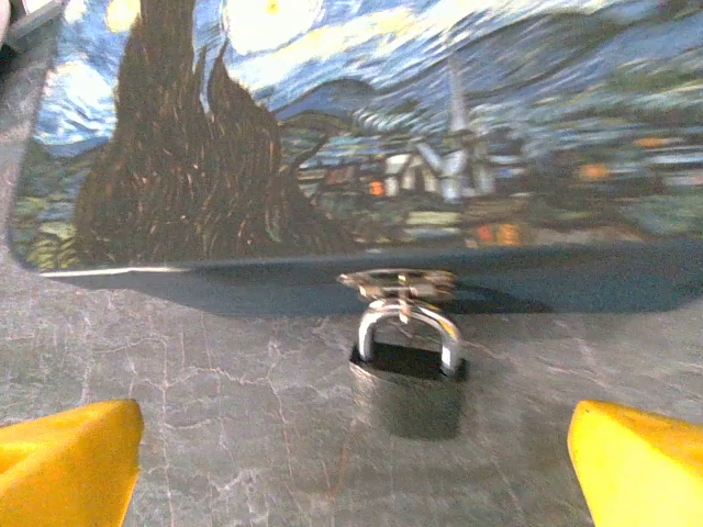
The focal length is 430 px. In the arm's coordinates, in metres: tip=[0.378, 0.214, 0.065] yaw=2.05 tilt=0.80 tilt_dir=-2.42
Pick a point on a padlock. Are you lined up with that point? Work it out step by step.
Padlock: pixel (409, 389)
Going straight down, the gripper lands at: (383, 416)
Gap right in the image: about 0.010 m
Gap up in the image: about 0.007 m
Image right, in the arm's axes = (cos(yaw), sin(yaw)) = (cos(2.05), sin(2.05)) = (-0.461, 0.887)
Image up, in the arm's axes = (-sin(yaw), cos(yaw)) = (-0.887, -0.461)
Move = gap right * image right + gap up * image up = 0.010 * (-0.461, 0.887) + 0.007 * (-0.887, -0.461) = (-0.011, 0.006) m
Target = tip + move = (0.378, 0.214) + (-0.011, 0.006) = (0.367, 0.220) m
Distance to move = sqrt((-0.011)^2 + 0.006^2) = 0.013 m
Lined up (within 0.02 m)? 0.013 < 0.02, so yes
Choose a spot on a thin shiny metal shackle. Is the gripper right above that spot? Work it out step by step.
Thin shiny metal shackle: pixel (387, 307)
Going straight down, the gripper lands at: (383, 416)
Gap right in the image: about 0.008 m
Gap up in the image: about 0.025 m
Image right, in the arm's axes = (cos(yaw), sin(yaw)) = (cos(2.05), sin(2.05)) = (-0.461, 0.887)
Image up, in the arm's axes = (-sin(yaw), cos(yaw)) = (-0.887, -0.461)
Move = gap right * image right + gap up * image up = 0.008 * (-0.461, 0.887) + 0.025 * (-0.887, -0.461) = (-0.026, -0.004) m
Target = tip + move = (0.378, 0.214) + (-0.026, -0.004) = (0.352, 0.210) m
Distance to move = sqrt((-0.026)^2 + (-0.004)^2) = 0.026 m
Lined up (within 0.02 m)? 0.026 >= 0.02, so no
